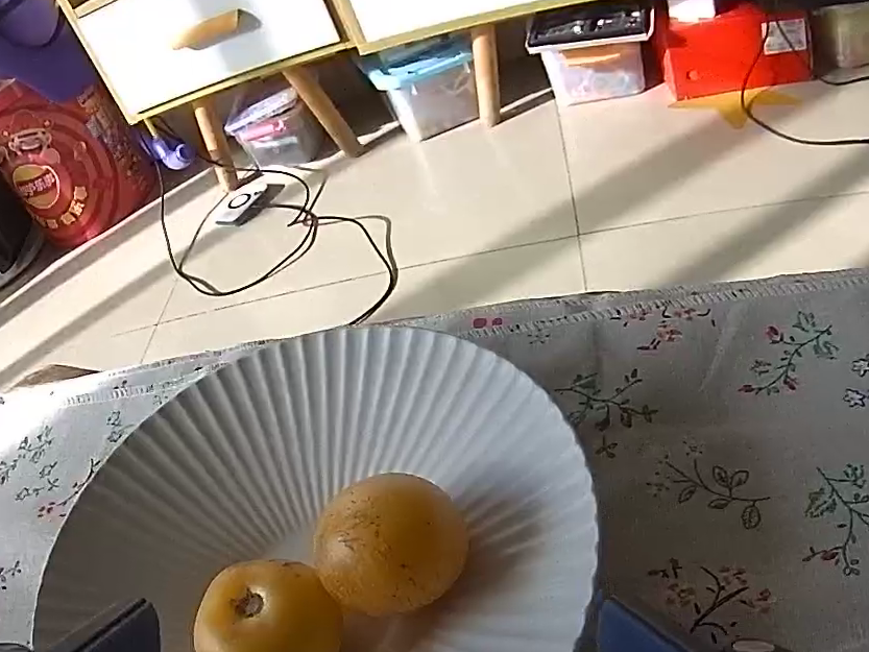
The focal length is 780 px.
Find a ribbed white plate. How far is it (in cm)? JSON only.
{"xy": [231, 473], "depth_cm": 31.2}
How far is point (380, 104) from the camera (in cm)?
119.0
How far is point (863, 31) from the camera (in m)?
0.860
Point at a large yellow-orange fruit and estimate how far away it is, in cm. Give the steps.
Location: (387, 538)
Edge pixels: (318, 570), (462, 518)
Apparent size = √((462 - 318)² + (570 - 518)²) = 153 px
Physical size ≈ 4.7 cm
Depth = focal length · physical size / apparent size = 780 · 4.7 / 153 = 24.0 cm
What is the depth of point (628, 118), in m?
1.000
